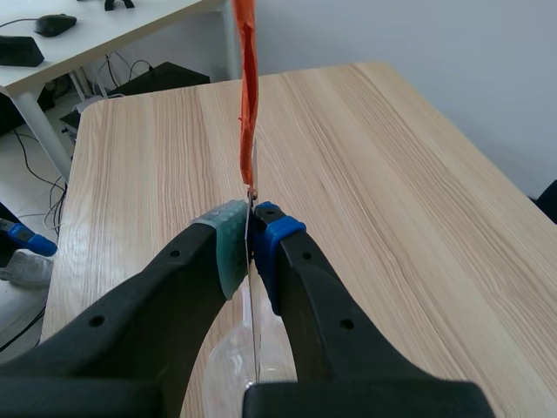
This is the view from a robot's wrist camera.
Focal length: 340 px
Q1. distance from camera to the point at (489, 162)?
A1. 510 millimeters

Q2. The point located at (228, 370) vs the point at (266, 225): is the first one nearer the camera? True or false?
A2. false

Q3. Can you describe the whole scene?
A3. A black gripper with teal and blue coverings on its fingertips is holding a thin item edge-on, with an orange-red strip extending above it, over a light wood-grain table. A clear, see-through object sits below the fingers. In the background there is a white table with a black computer mouse on it, and cables run along the floor.

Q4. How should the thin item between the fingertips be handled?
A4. Keep a gentle, steady pinch and avoid bending it.

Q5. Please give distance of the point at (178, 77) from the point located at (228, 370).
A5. 1069 millimeters

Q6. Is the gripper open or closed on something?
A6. The gripper is closed, pinching a thin item between its fingertips.

